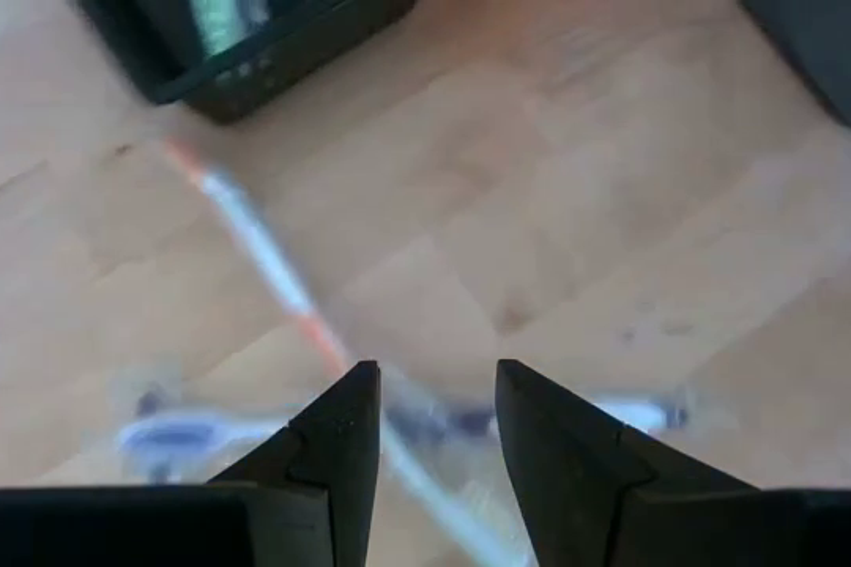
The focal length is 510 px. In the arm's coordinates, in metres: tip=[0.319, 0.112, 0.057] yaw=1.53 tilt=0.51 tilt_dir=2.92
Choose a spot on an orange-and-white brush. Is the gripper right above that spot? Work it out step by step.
Orange-and-white brush: at (256, 252)
Spot straight below the gripper: (399, 374)
Gap right in the image ≈ -0.049 m
Gap up in the image ≈ 0.041 m
Image right, in the arm's axes = (cos(yaw), sin(yaw)) = (cos(1.53), sin(1.53)) = (0.041, 0.999)
Image up, in the arm's axes = (-sin(yaw), cos(yaw)) = (-0.999, 0.041)
Move = gap right * image right + gap up * image up = -0.049 * (0.041, 0.999) + 0.041 * (-0.999, 0.041) = (-0.043, -0.047) m
Target = tip + move = (0.319, 0.112) + (-0.043, -0.047) = (0.276, 0.065) m
Distance to move = sqrt((-0.043)^2 + (-0.047)^2) = 0.064 m
Lined up (within 0.02 m)? 0.064 >= 0.02, so no
